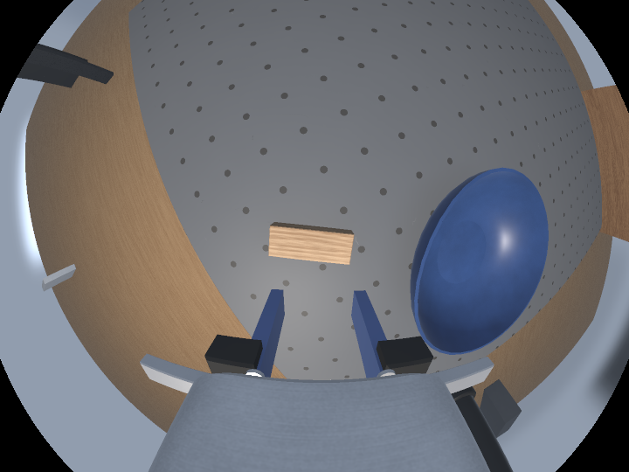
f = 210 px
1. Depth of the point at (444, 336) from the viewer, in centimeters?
17.9 centimeters
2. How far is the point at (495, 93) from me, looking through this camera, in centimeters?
15.3 centimeters
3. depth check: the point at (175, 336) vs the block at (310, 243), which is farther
The point at (175, 336)
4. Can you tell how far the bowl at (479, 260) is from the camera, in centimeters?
20.2 centimeters
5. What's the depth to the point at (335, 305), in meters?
0.223 meters
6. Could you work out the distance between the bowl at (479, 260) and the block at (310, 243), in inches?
8.2 inches
